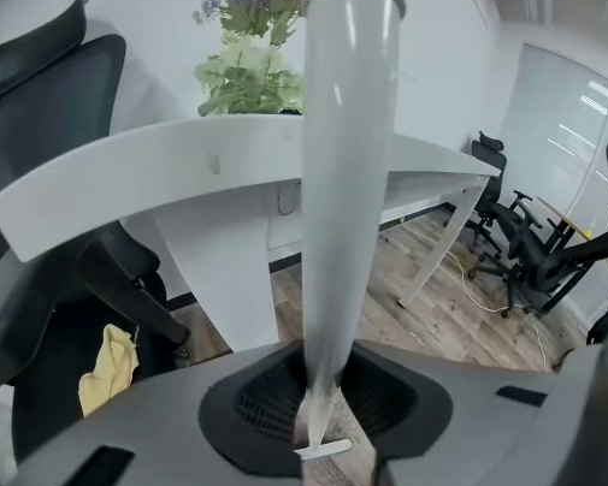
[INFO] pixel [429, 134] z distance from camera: 969 mm
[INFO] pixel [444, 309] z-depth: 792 mm
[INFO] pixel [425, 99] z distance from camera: 766 mm
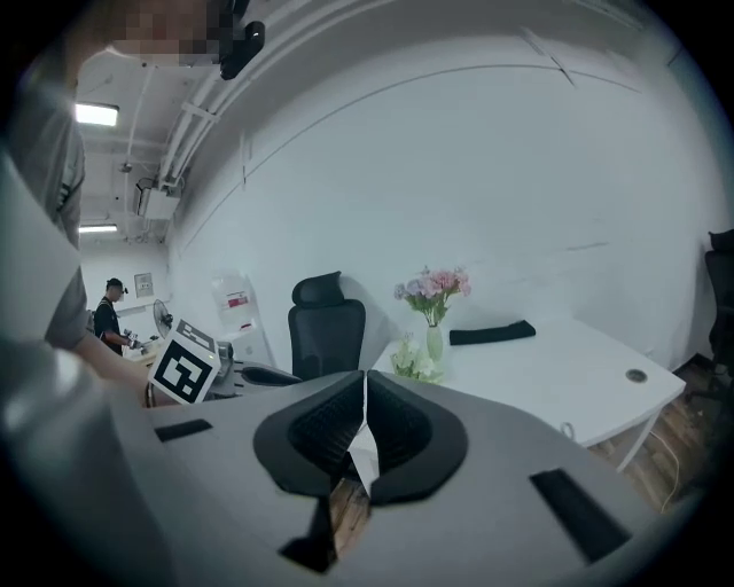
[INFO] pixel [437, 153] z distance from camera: 613 mm
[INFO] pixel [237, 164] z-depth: 1163 mm
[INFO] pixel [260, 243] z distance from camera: 1116 mm
